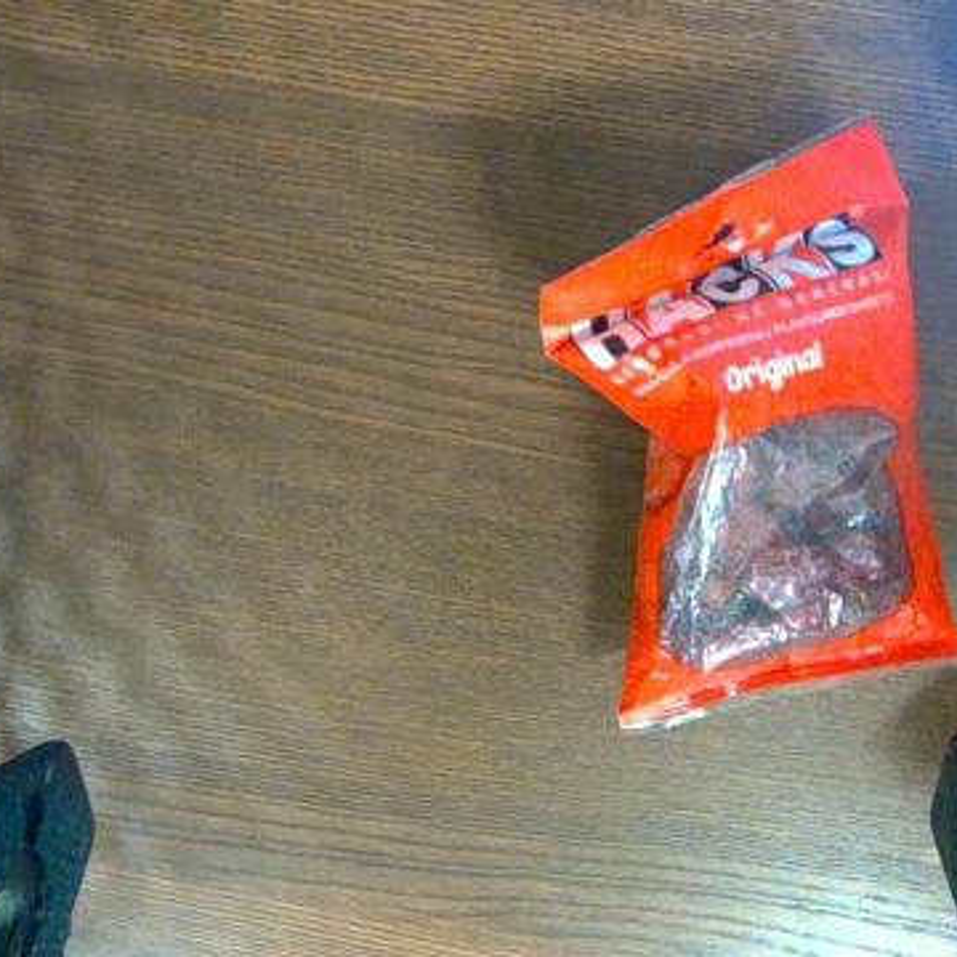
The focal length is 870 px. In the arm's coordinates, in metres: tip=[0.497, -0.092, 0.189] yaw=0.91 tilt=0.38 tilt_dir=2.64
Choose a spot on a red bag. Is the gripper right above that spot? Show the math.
Red bag: pixel (737, 328)
Where the gripper would land: (550, 533)
Error right in the image: about 0.049 m
Error up in the image: about 0.063 m
Image right, in the arm's axes = (cos(yaw), sin(yaw)) = (cos(0.91), sin(0.91)) = (0.614, 0.790)
Image up, in the arm's axes = (-sin(yaw), cos(yaw)) = (-0.790, 0.614)
Move = error right * image right + error up * image up = 0.049 * (0.614, 0.790) + 0.063 * (-0.790, 0.614) = (-0.020, 0.077) m
New position = tip + move = (0.497, -0.092) + (-0.020, 0.077) = (0.477, -0.015) m
Length of the move = sqrt((-0.020)^2 + 0.077^2) = 0.080 m
Lined up (within 0.02 m)? 0.080 >= 0.02, so no
